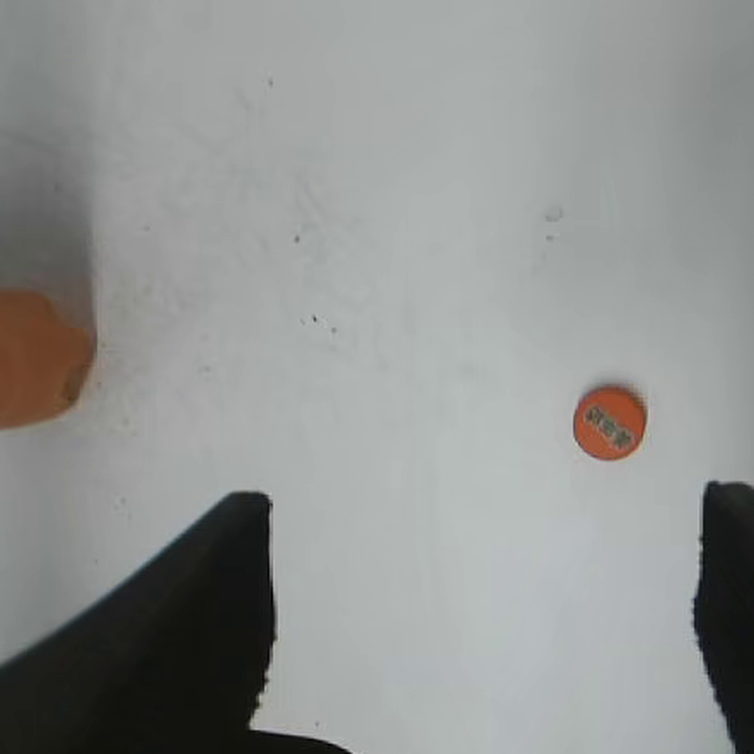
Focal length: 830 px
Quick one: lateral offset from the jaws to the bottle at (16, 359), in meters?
From here, 0.185 m to the left.
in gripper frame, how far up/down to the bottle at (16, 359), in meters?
It's 0.060 m down in the gripper's frame.
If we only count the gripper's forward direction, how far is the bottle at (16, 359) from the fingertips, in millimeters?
218 mm or so.
